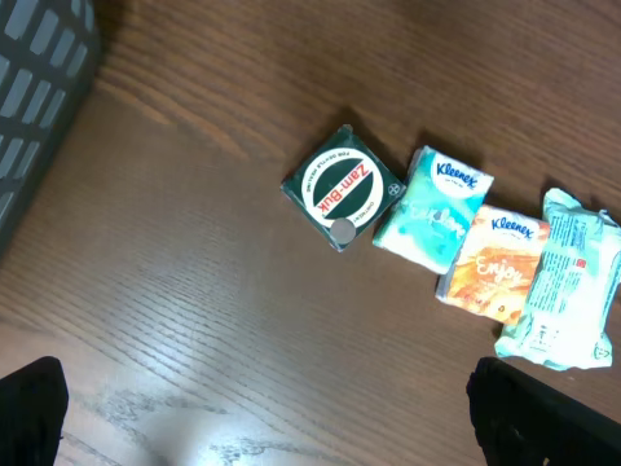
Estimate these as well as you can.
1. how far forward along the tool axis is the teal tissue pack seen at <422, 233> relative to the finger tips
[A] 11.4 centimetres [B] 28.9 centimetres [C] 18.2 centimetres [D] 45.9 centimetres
[C] 18.2 centimetres
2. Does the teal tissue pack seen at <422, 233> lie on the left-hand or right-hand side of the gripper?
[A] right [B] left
[A] right
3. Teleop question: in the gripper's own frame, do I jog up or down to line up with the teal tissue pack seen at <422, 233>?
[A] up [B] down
[B] down
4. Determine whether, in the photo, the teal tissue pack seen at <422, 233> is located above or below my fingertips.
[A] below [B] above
[B] above
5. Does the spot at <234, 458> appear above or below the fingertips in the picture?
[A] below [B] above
[A] below
